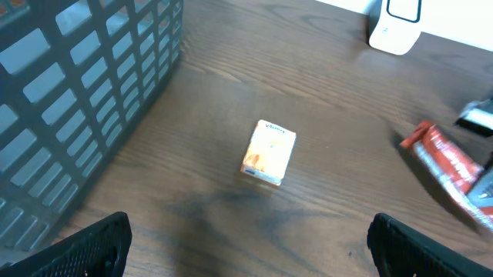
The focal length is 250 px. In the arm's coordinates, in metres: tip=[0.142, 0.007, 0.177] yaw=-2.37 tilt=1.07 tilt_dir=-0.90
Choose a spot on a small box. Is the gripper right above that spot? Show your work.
Small box: pixel (266, 160)
Spot straight below the gripper: below the image
Offset right in the image ≈ 0.051 m
Offset up in the image ≈ 0.124 m
Image right, in the arm's axes = (cos(yaw), sin(yaw)) = (cos(-2.37), sin(-2.37)) = (-0.717, -0.697)
Image up, in the arm's axes = (-sin(yaw), cos(yaw)) = (0.697, -0.717)
Move = offset right × image right + offset up × image up = 0.051 × (-0.717, -0.697) + 0.124 × (0.697, -0.717) = (0.050, -0.124) m
Target = tip + move = (0.142, 0.007) + (0.050, -0.124) = (0.192, -0.117) m
Distance to move = √(0.050² + (-0.124)²) = 0.134 m
Lined up (within 0.02 m)? 0.134 ≥ 0.02, so no
